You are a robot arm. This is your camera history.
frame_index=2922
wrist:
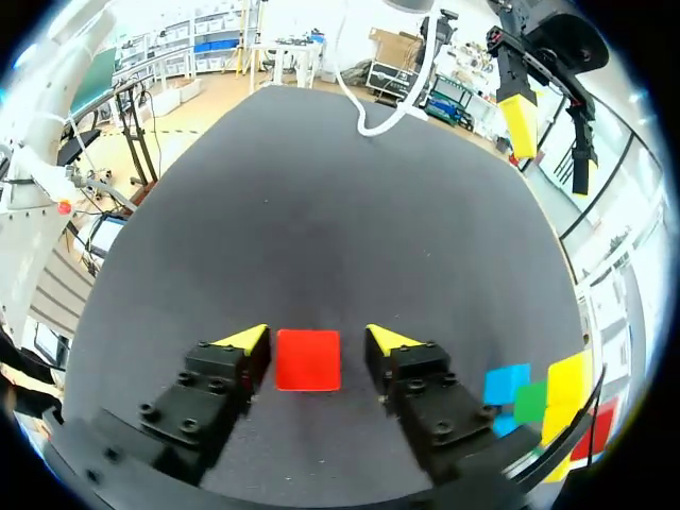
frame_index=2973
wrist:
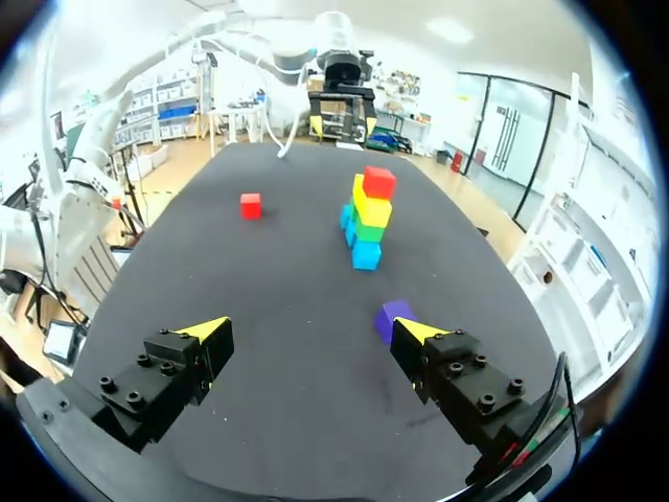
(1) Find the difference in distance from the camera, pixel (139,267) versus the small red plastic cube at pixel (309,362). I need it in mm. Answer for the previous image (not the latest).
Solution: 34 mm.
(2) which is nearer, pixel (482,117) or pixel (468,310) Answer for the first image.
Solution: Looks like pixel (468,310).
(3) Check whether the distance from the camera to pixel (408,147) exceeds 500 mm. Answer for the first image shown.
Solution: no
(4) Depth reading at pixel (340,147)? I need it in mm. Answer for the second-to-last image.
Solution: The camera is 255 mm from pixel (340,147).
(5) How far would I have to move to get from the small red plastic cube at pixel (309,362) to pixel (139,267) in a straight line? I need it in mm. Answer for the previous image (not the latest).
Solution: roughly 145 mm
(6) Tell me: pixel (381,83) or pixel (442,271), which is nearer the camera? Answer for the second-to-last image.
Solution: Looks like pixel (442,271).
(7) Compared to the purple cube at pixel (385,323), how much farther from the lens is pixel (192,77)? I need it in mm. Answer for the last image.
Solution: About 2675 mm further away.
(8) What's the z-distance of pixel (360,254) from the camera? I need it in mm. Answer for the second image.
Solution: Looks like 276 mm.
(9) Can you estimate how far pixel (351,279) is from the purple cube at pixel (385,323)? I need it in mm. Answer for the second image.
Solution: 81 mm
